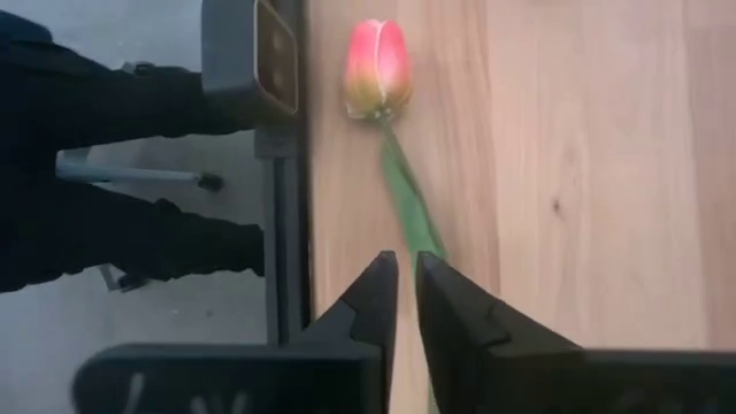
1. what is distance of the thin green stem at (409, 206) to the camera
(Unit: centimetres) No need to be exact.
19 cm.
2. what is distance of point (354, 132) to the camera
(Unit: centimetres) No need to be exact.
20 cm.
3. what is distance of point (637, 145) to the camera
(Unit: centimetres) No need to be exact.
18 cm.
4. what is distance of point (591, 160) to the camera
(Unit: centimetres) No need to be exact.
19 cm.
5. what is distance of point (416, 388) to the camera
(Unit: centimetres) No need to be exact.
19 cm.
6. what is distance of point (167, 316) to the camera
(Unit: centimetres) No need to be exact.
93 cm.
